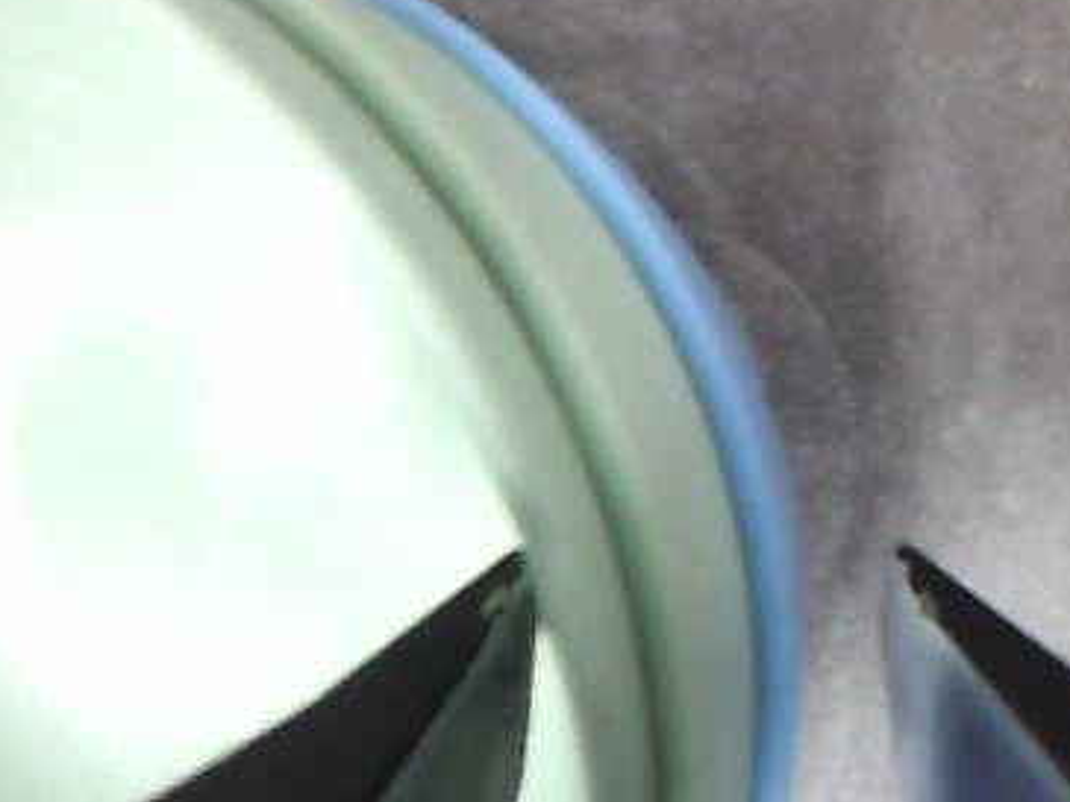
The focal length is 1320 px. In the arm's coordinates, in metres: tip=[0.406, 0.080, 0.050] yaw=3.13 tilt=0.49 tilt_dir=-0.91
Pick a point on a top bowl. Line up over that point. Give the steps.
Top bowl: pixel (104, 424)
Going straight down, the gripper lands at: (713, 583)
Gap right in the picture ≈ -0.082 m
Gap up in the picture ≈ 0.013 m
Picture right, in the arm's axes = (cos(yaw), sin(yaw)) = (cos(3.13), sin(3.13)) = (-1.000, 0.012)
Picture up, in the arm's axes = (-sin(yaw), cos(yaw)) = (-0.012, -1.000)
Move = gap right × picture right + gap up × picture up = -0.082 × (-1.000, 0.012) + 0.013 × (-0.012, -1.000) = (0.082, -0.014) m
Goal = tip + move = (0.406, 0.080) + (0.082, -0.014) = (0.488, 0.066) m
Distance to move = √(0.082² + (-0.014)²) = 0.083 m
Already lined up (within 0.02 m)? 0.083 ≥ 0.02, so no
